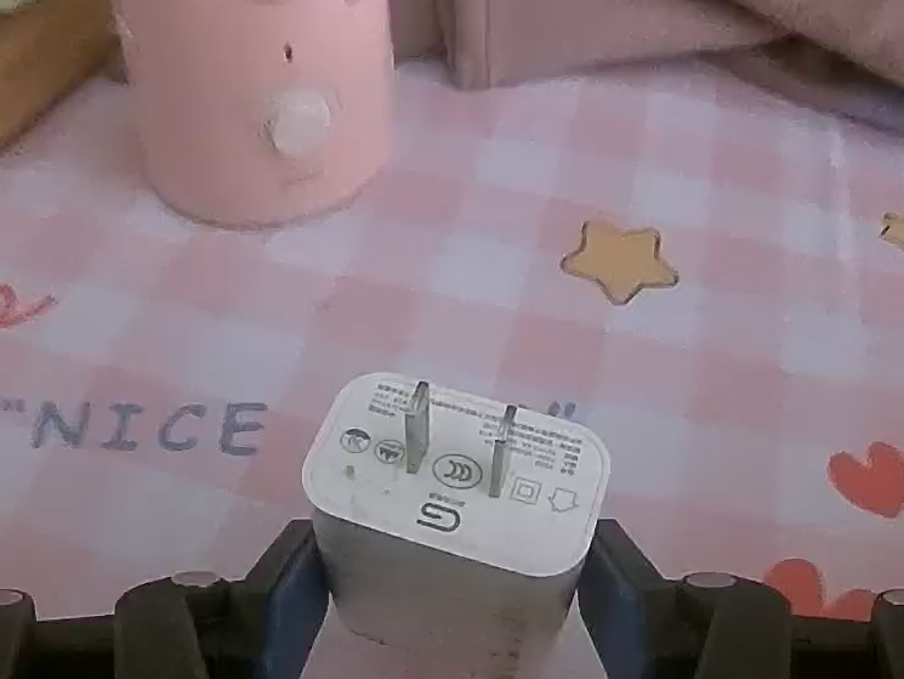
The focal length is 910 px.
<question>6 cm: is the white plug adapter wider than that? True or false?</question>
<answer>false</answer>
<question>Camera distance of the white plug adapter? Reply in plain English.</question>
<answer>Maybe 11.8 cm.</answer>
